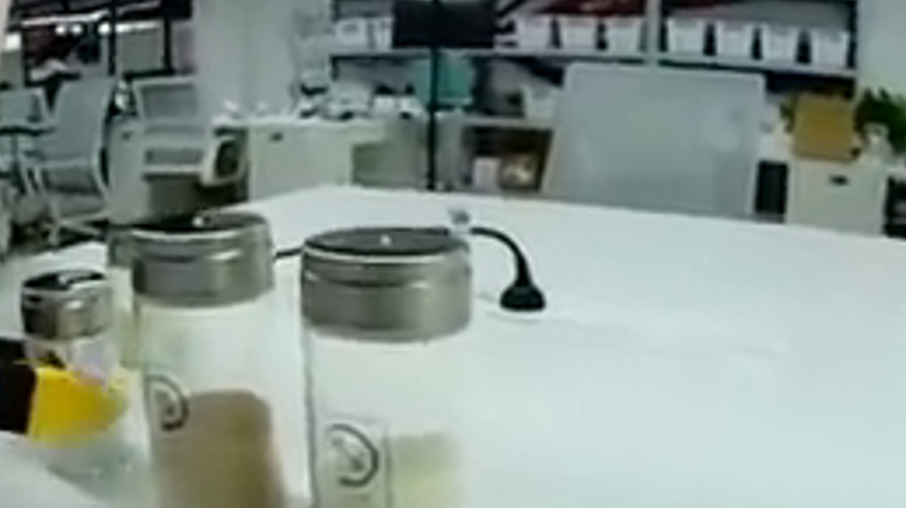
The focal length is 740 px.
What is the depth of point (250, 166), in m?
3.630
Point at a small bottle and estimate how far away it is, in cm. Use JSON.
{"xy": [386, 289], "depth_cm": 21.2}
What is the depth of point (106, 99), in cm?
289.1
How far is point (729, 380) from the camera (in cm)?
44.4
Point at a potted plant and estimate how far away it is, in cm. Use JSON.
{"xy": [883, 113], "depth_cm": 262.6}
